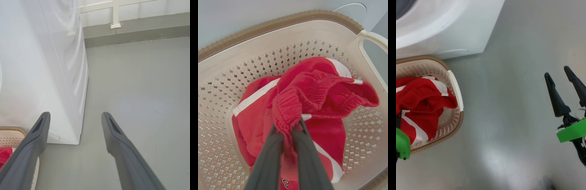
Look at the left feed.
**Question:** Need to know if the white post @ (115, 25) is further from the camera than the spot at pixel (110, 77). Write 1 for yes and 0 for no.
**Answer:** 1

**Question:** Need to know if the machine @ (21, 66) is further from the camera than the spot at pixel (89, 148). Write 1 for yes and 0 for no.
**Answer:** 0

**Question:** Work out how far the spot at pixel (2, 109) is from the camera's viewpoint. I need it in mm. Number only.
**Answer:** 285

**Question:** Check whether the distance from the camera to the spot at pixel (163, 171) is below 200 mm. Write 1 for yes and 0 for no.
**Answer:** 0

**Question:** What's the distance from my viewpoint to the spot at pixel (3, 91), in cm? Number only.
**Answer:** 24.0

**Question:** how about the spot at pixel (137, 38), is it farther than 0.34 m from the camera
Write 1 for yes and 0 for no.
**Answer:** 1

